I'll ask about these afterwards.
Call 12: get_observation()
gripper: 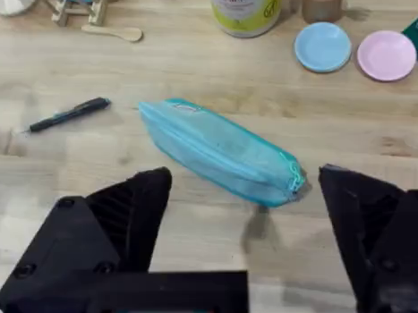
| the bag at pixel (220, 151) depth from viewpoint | 0.374 metres |
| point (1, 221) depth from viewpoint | 0.521 metres |
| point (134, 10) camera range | 0.569 metres |
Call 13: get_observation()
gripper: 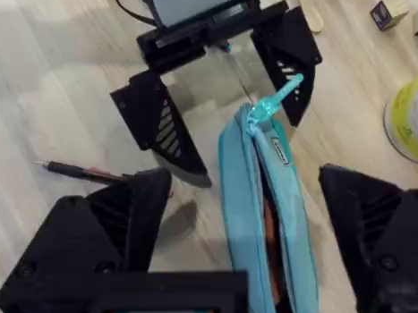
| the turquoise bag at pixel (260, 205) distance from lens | 0.277 metres |
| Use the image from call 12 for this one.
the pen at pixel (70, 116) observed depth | 0.535 metres |
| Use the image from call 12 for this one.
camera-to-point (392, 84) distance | 0.436 metres |
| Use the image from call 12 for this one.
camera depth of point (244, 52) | 0.502 metres |
